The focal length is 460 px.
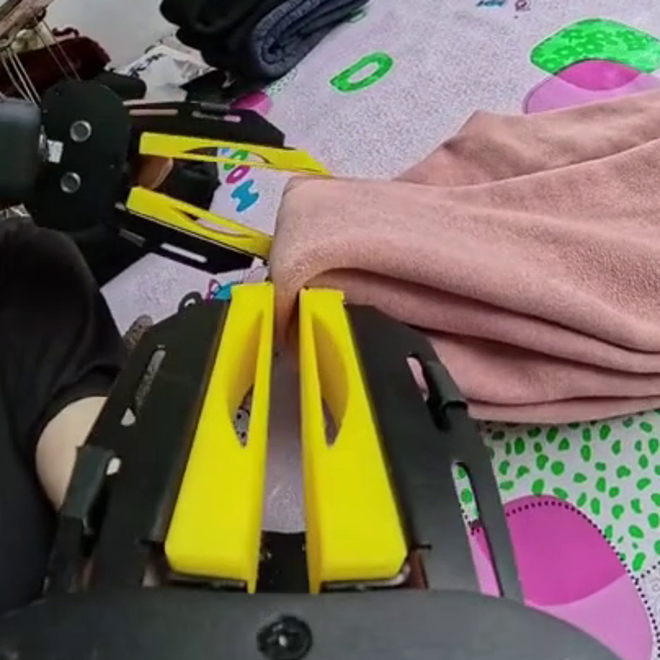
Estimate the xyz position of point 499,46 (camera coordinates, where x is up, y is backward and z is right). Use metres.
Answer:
(0.325, -0.459, 0.208)

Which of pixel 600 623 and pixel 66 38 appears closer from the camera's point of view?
pixel 600 623

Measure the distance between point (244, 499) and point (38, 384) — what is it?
332 millimetres

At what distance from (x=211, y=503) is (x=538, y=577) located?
0.233 metres

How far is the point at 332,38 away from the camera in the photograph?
0.669 meters

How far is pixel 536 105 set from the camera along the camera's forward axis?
1.268 ft

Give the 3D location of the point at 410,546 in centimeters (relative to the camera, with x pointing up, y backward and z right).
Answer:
(-3.3, -6.6, 1.3)

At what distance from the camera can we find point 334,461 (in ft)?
0.251

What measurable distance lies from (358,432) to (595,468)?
0.728ft

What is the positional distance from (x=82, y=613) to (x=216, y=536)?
23mm

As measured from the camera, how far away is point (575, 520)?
0.228 metres

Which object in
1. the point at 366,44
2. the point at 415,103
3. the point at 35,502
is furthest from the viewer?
the point at 366,44

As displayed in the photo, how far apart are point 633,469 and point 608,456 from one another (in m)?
0.016

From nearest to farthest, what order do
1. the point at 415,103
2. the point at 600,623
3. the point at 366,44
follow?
1. the point at 600,623
2. the point at 415,103
3. the point at 366,44

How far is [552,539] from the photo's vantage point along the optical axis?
0.230 meters

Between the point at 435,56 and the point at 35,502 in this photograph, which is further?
the point at 435,56

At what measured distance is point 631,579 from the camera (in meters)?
0.199

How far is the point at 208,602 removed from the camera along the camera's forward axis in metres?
0.050

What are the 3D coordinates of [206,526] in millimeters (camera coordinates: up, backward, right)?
(-30, -64, -18)

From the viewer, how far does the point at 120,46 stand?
1233 mm

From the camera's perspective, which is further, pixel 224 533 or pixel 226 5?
pixel 226 5

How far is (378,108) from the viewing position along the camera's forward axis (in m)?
0.500

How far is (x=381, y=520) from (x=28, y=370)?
36.0 centimetres
